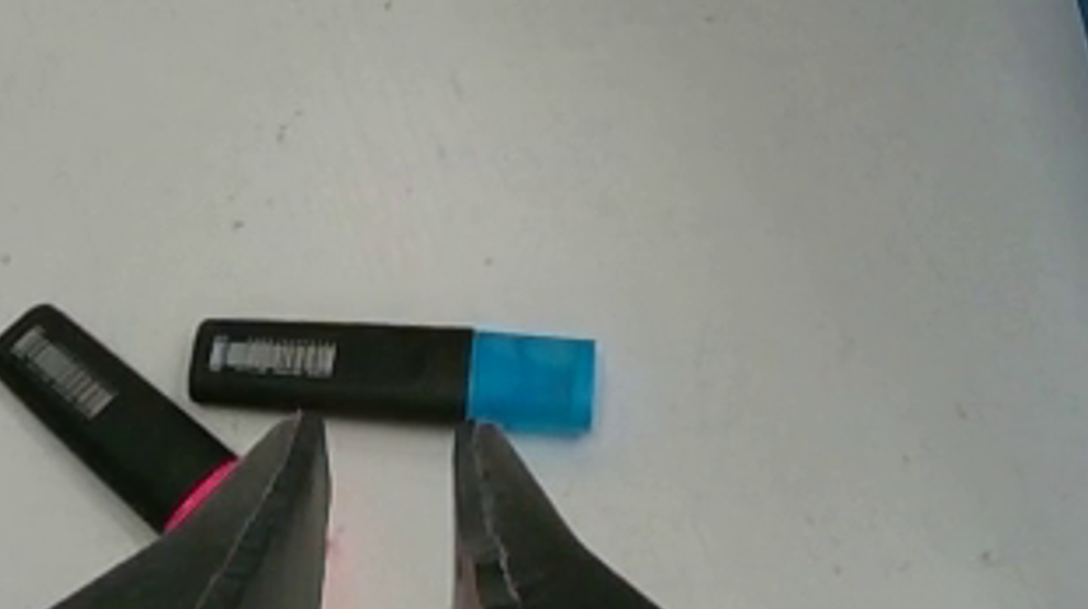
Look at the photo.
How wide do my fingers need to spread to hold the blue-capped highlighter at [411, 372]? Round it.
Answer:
My estimate is 1 inch.
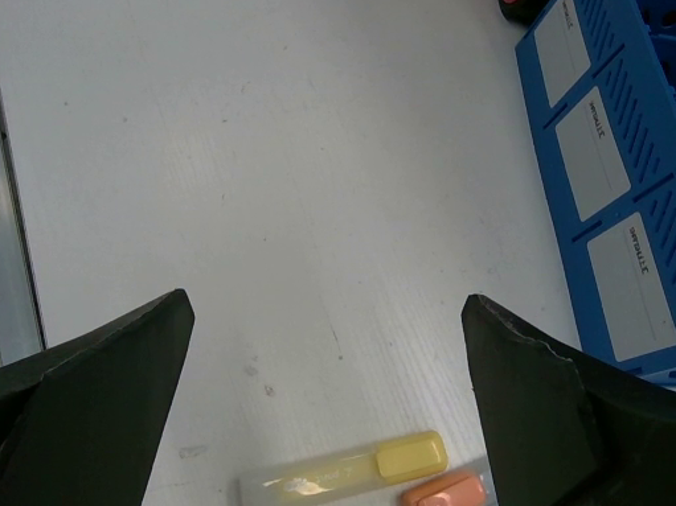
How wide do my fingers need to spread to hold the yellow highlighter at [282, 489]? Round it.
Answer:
My estimate is 1 inch.
